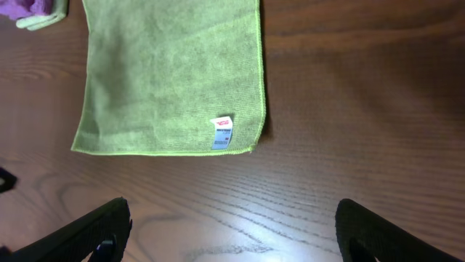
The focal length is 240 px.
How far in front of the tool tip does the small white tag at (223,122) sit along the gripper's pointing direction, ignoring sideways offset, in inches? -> 6.2
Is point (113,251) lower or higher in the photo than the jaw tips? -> lower
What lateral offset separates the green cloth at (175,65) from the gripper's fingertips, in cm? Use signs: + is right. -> -6.8
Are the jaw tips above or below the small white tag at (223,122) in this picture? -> below
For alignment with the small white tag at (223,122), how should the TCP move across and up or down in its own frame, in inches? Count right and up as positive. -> -0.3, -1.0
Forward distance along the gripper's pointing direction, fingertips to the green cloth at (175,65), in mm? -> 221
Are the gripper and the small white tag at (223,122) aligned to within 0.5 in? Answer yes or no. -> no
